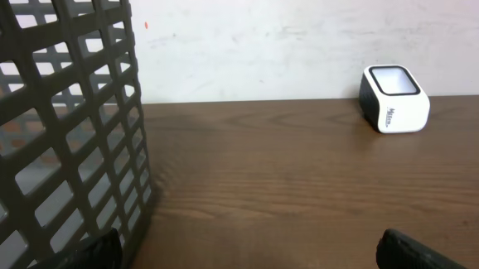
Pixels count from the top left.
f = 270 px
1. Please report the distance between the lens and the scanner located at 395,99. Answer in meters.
The depth is 0.438 meters.
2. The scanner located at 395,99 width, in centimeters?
About 11.6 centimeters across.
